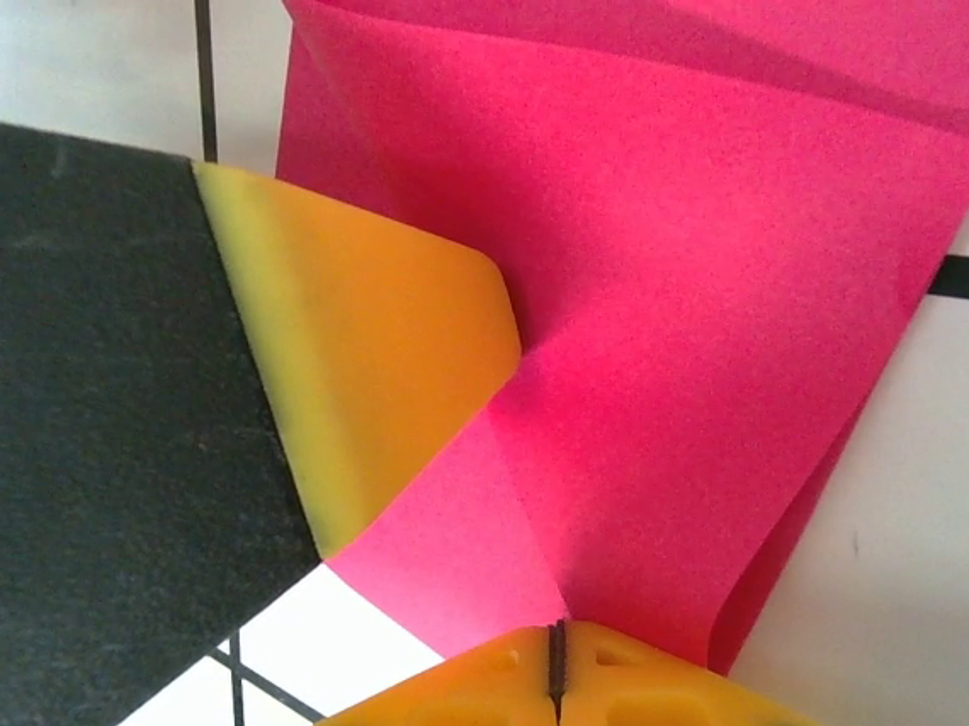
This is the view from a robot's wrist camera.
- Does the hand's line of travel pass the pink paper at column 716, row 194 at a distance of 0.043 m or less?
- no
- For this image, determine the depth of the pink paper.
- 0.074 m
